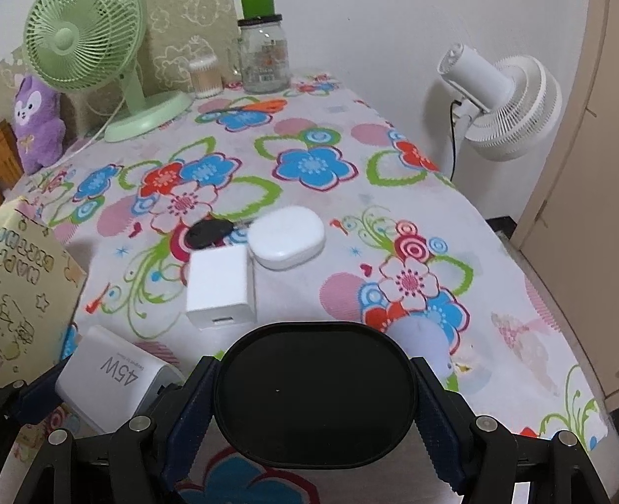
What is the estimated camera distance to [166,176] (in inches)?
12.16

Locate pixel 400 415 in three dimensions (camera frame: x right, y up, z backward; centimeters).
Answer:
(3.1, -5.5, -9.0)

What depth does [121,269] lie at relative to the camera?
21.9 cm

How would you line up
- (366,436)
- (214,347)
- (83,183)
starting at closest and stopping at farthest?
1. (366,436)
2. (214,347)
3. (83,183)

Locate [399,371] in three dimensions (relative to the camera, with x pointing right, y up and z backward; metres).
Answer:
(0.032, -0.042, -0.100)

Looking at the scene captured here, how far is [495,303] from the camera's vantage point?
0.179 metres

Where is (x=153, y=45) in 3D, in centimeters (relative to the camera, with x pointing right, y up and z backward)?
(-30.6, 41.9, -44.2)

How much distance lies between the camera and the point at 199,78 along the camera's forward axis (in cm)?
46.6

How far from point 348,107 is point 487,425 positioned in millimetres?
422

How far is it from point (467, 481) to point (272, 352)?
8.0 centimetres

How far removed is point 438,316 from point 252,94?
1.538 feet

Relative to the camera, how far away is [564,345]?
15.1cm

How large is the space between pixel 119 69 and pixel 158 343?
15.83 inches

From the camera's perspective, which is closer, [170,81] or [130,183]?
[130,183]

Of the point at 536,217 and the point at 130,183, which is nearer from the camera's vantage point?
the point at 130,183

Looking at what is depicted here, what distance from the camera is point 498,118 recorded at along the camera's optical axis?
50.9 cm

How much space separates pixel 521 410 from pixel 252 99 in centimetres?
51.7

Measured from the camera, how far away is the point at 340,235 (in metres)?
0.227

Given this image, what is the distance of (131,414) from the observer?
0.311 ft

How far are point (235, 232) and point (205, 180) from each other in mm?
93

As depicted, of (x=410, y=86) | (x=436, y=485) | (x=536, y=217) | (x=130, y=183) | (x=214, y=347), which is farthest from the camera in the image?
(x=536, y=217)

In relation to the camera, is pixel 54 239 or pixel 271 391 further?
pixel 54 239

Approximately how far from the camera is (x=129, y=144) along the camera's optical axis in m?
0.393
